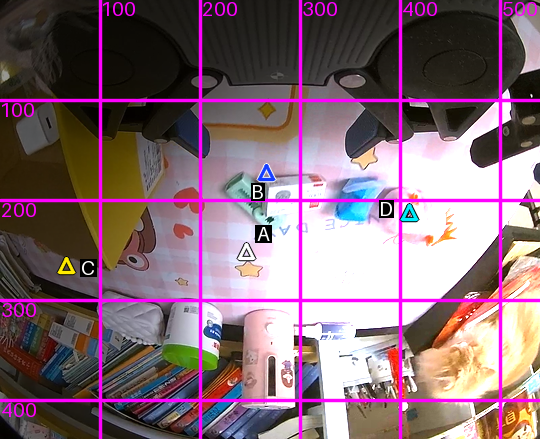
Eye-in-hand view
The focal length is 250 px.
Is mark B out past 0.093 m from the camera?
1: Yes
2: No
1
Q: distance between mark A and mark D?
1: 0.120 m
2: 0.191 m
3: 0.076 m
2
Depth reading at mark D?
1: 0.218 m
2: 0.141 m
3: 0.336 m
1
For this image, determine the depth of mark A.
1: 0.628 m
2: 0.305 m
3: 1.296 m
2
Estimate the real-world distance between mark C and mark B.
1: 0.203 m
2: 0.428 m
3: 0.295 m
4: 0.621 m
2
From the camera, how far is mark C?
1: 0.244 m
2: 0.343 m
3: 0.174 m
2
